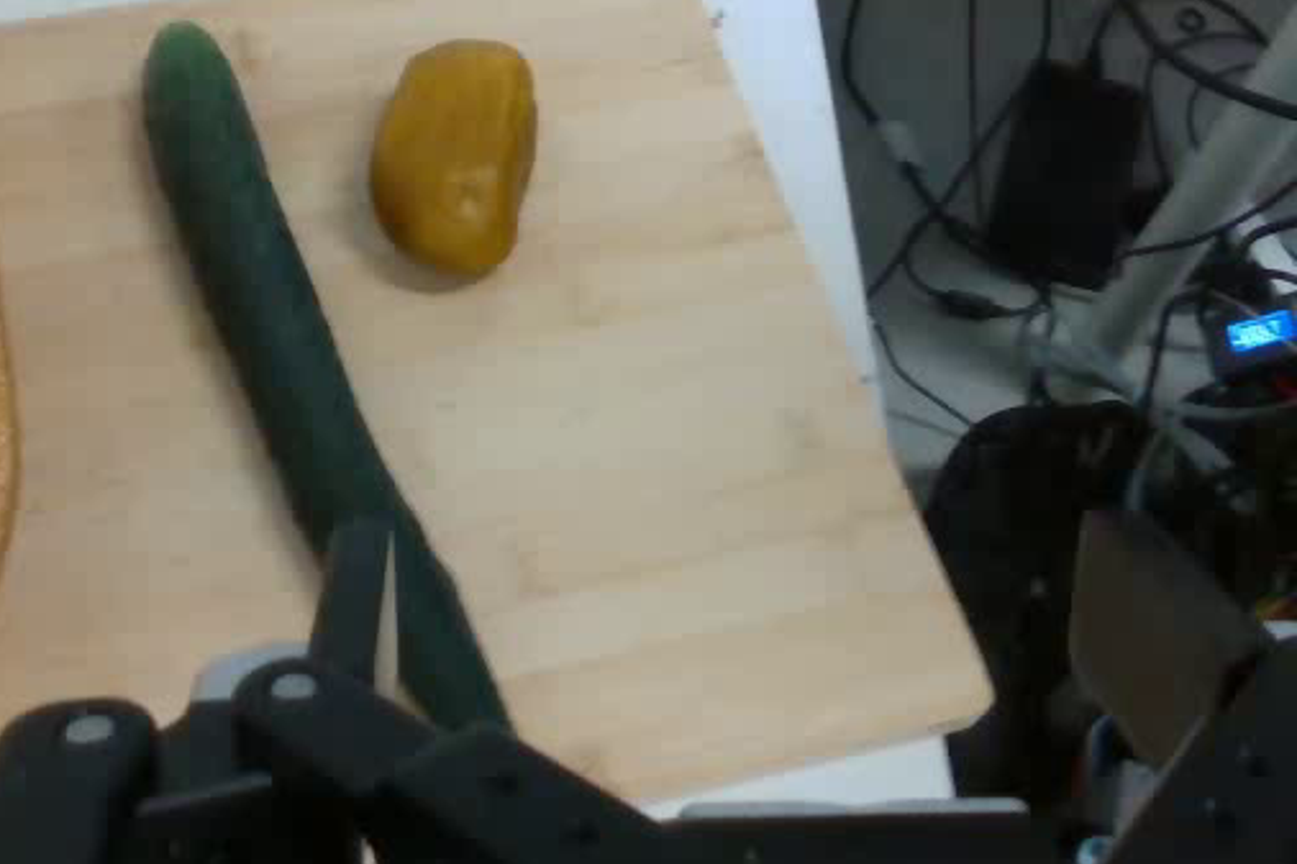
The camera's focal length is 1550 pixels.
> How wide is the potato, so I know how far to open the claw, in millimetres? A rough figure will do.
58 mm
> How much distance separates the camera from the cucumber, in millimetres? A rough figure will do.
521 mm
